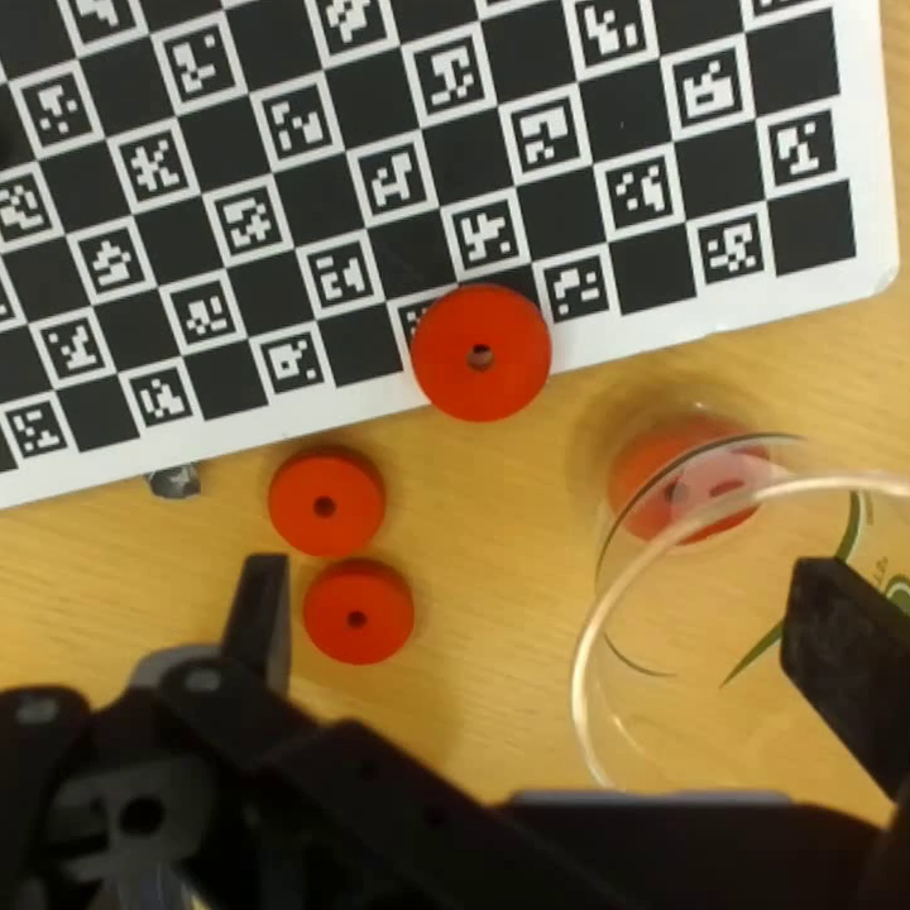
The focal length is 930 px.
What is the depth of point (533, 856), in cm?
7.7
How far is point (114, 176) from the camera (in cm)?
24.6
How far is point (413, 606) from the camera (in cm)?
31.4
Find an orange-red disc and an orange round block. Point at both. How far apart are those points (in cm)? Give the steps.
Orange-red disc: pixel (483, 349), depth ~ 25.2 cm
Orange round block: pixel (326, 494), depth ~ 28.7 cm
Offset across the image ~ 6.0 cm
Depth offset = 28.7 - 25.2 = 3.5 cm
Straight-line distance = sqrt(offset across the image**2 + depth offset**2) = sqrt(6.0**2 + 3.5**2) = 6.9 cm
